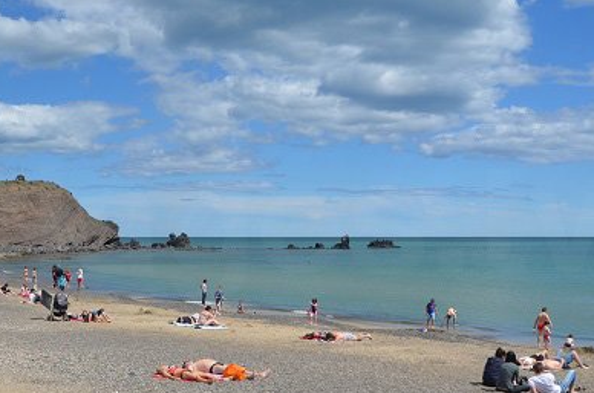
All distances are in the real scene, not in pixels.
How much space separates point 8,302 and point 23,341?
1212cm

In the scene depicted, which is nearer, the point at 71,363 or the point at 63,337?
the point at 71,363

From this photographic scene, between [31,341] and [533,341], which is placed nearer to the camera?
[31,341]

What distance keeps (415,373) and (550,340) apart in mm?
11965

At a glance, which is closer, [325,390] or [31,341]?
[325,390]

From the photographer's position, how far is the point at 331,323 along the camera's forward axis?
30.5 meters

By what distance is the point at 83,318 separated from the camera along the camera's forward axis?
79.4ft

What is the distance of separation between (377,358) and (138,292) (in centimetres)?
2981

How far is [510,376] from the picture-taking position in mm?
14357

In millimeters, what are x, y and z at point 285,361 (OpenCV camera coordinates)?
(-278, 3993, 17278)

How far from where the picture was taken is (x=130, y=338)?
2032 centimetres

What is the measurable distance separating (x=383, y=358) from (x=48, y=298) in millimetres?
13510

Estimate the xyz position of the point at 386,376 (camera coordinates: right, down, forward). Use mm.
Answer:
(1938, 3923, 15634)

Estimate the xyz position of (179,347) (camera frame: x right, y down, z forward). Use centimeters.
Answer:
(-309, 401, 1880)

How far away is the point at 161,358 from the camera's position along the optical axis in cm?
1664

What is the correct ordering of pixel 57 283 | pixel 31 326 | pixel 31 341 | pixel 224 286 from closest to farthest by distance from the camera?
pixel 31 341 < pixel 31 326 < pixel 57 283 < pixel 224 286

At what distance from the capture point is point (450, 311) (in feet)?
93.8

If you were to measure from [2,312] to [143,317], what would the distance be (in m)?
5.30

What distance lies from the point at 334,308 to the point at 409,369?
21104 millimetres

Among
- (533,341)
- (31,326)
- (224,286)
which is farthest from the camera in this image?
(224,286)

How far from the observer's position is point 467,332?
28.8 meters

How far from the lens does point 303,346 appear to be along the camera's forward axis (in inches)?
817

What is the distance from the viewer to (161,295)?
44.1 metres
